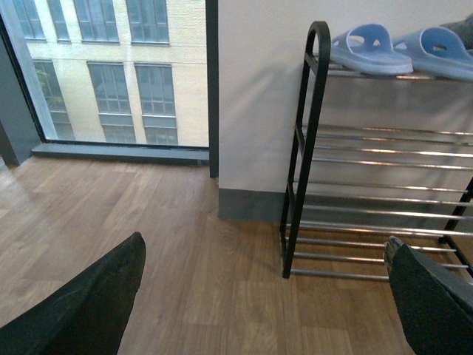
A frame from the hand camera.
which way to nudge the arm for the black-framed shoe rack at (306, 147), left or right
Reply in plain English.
Measured against the claw, the black-framed shoe rack at (306, 147) lies right.
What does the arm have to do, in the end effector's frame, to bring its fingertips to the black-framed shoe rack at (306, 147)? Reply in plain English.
In the end effector's own frame, reaching the black-framed shoe rack at (306, 147) takes a move of 11.3 cm to the right, 13.4 cm down and 39.2 cm forward.
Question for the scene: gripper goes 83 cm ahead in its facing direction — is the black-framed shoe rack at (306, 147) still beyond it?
No.
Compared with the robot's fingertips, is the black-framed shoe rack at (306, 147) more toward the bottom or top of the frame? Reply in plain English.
The black-framed shoe rack at (306, 147) is nearer the top of the frame than the robot's fingertips.
